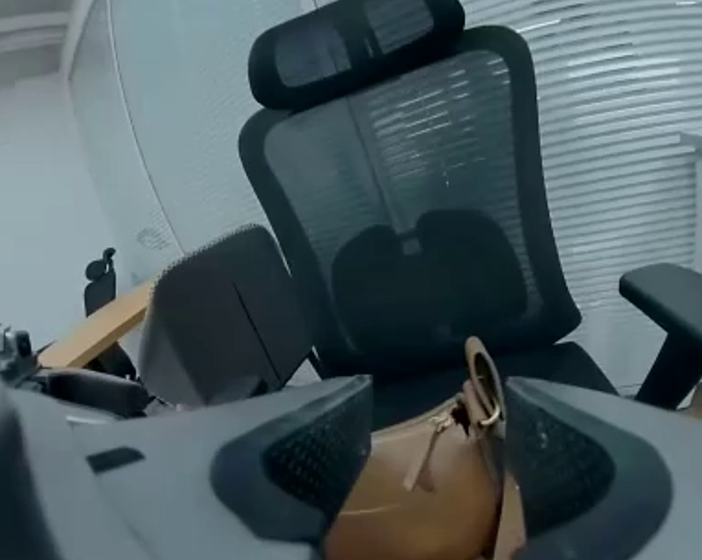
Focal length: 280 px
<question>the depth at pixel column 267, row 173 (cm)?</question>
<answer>49.2 centimetres</answer>
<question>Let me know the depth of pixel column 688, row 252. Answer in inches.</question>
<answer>11.5 inches</answer>
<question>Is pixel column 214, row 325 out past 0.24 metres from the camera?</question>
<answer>yes</answer>
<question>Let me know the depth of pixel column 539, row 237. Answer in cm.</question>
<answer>33.5 centimetres</answer>
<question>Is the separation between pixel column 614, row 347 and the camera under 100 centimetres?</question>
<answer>yes</answer>
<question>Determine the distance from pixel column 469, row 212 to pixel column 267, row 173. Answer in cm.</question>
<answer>36.2 centimetres</answer>
